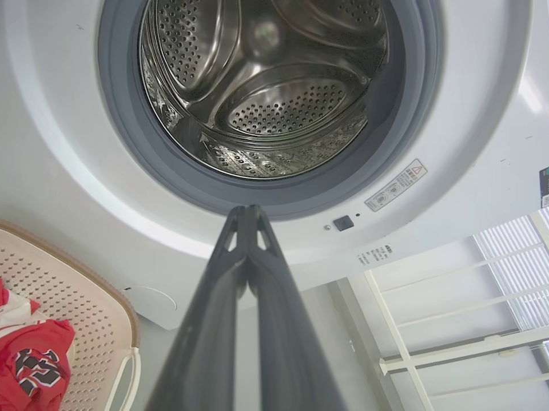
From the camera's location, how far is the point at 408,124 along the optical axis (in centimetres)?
30.7

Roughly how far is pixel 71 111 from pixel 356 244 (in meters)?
0.400

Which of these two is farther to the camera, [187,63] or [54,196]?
[187,63]

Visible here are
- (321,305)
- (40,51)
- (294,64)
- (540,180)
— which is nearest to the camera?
(40,51)

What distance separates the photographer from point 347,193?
1.216ft

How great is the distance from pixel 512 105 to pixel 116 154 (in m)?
0.432

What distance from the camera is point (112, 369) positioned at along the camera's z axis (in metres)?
0.396

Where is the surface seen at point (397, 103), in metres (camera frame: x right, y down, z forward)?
(0.127, -0.107, 0.301)

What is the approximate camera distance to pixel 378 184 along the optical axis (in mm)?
365

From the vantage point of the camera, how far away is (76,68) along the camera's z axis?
27.0 cm

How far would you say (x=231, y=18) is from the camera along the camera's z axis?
557mm

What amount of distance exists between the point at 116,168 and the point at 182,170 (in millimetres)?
83

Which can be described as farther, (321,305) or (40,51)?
(321,305)

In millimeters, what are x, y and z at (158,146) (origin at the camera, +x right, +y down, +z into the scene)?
(-152, -78, 357)

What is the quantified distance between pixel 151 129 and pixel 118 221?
5.40 inches

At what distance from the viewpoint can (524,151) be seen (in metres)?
0.311

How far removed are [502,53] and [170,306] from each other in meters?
0.590

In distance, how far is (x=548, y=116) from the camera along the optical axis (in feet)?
0.941

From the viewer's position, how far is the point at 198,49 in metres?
0.604

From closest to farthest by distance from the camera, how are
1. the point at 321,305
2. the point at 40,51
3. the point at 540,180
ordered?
the point at 40,51, the point at 540,180, the point at 321,305

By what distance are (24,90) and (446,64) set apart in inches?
16.75

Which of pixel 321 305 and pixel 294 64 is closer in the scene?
pixel 294 64

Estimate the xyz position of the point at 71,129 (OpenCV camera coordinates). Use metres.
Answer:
(-0.243, -0.091, 0.314)
